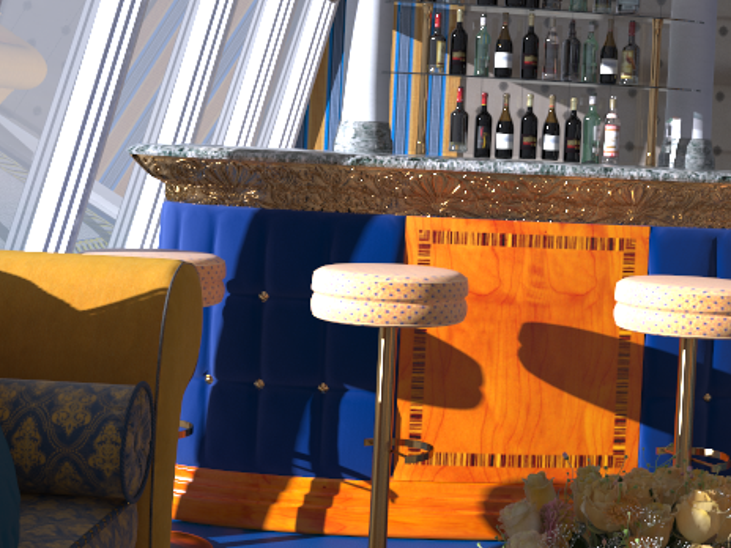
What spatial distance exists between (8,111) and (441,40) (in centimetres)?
2172

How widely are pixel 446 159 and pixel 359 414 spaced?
0.75 metres

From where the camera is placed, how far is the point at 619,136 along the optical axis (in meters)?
5.27

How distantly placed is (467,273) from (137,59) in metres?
24.2

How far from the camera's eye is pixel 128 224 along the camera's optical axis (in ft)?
92.5

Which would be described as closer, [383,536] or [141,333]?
[141,333]

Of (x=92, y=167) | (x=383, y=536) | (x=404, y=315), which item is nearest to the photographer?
(x=404, y=315)

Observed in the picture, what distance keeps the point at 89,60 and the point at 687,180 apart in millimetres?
5486

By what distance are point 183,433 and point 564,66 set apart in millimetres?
2940

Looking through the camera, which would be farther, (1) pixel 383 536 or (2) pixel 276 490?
(2) pixel 276 490

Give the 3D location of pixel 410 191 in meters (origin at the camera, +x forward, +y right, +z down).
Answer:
(3.88, 0.12, -0.23)

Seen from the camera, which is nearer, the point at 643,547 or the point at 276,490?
the point at 643,547

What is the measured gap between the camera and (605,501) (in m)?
1.73

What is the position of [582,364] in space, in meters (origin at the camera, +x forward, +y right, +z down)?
(3.97, 0.62, 0.26)

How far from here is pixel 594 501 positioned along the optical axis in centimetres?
174

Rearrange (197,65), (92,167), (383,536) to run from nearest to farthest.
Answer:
(383,536)
(92,167)
(197,65)

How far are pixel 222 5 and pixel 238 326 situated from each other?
3928 millimetres

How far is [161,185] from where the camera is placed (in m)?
7.70

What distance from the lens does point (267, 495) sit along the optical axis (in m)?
4.02

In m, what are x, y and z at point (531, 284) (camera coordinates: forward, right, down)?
(3.93, 0.47, 0.03)

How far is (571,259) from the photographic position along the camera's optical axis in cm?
394

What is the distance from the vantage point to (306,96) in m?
10.5

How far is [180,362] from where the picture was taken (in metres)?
2.80
